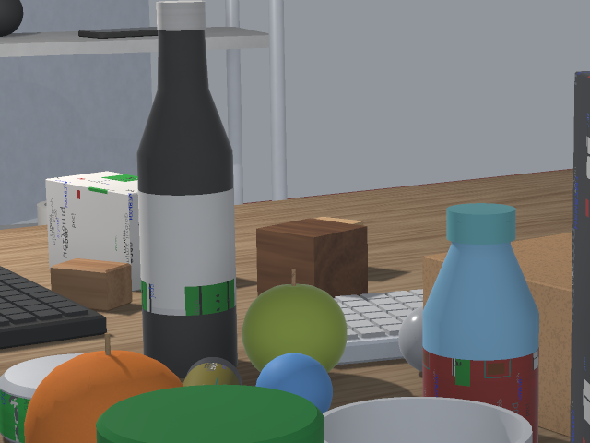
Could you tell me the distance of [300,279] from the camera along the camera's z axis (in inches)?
46.37

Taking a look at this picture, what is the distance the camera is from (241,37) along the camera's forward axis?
2151 mm

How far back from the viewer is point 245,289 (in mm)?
1269

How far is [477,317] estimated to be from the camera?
0.693 m

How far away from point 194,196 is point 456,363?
0.334m

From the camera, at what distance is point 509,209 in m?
0.707

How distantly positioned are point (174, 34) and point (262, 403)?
0.490 metres

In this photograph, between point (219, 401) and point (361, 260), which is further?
point (361, 260)

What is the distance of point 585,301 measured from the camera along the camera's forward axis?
29.16 inches

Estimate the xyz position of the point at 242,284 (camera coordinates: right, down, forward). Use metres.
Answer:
(-0.041, 0.050, 1.286)

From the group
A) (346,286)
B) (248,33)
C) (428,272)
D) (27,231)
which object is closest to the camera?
(428,272)

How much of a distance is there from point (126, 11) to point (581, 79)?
18.204ft

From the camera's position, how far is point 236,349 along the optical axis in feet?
3.404

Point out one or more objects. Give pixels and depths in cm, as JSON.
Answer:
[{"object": "bottle", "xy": [482, 317], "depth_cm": 69.3}]

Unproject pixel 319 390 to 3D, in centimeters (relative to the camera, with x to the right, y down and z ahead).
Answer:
(1.3, 9.2, 88.6)

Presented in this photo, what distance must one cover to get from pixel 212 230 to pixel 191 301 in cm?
4.6

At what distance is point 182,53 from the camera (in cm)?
99.5

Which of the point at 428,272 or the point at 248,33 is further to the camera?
the point at 248,33
